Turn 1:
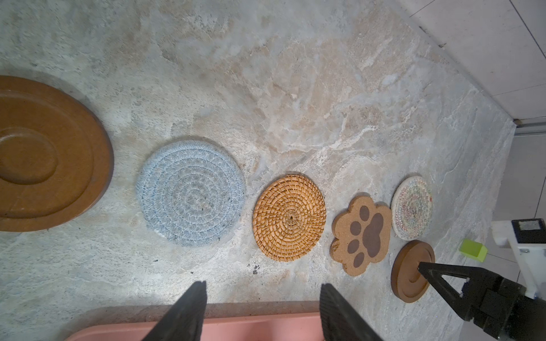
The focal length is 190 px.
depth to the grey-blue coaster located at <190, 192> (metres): 0.20
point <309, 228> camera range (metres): 0.26
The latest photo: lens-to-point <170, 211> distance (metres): 0.19
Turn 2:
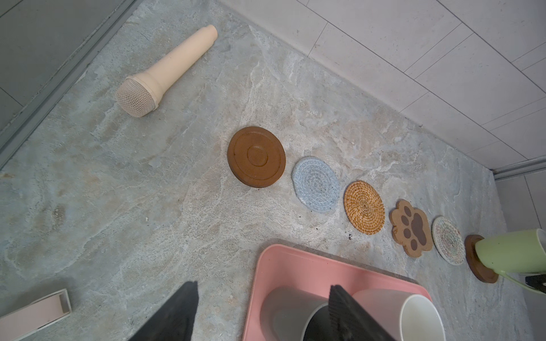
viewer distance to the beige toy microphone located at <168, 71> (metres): 0.30
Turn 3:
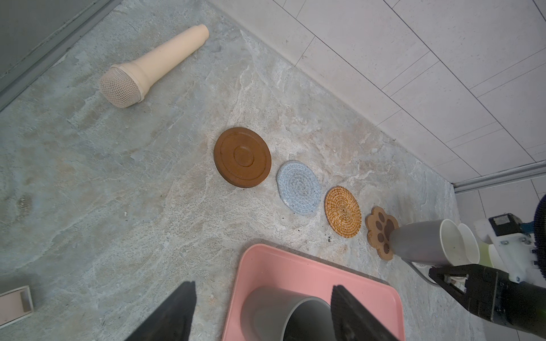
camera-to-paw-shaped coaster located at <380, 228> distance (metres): 0.46
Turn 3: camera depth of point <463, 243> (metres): 0.41
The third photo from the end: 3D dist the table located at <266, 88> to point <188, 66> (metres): 0.08
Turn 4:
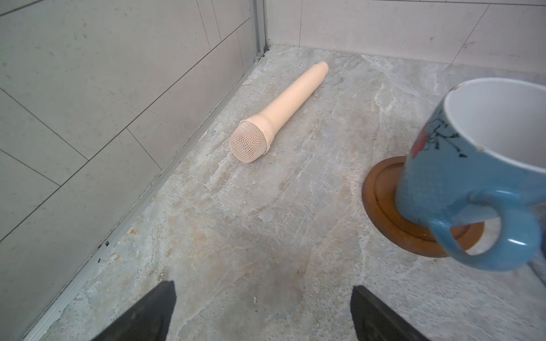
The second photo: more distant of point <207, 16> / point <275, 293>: point <207, 16>
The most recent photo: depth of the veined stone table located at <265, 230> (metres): 0.21
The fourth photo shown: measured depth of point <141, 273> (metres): 0.19
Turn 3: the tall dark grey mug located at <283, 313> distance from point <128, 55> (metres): 0.42
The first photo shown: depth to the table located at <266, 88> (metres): 0.22
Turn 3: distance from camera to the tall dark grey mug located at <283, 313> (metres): 0.20
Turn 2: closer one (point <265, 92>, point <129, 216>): point <129, 216>
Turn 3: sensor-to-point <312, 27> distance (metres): 0.46
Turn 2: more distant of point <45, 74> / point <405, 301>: point <45, 74>
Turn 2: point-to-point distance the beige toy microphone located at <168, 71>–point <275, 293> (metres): 0.36
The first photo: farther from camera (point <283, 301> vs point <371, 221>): point <371, 221>
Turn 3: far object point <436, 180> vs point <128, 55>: point <436, 180>
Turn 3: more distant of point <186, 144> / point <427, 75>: point <427, 75>
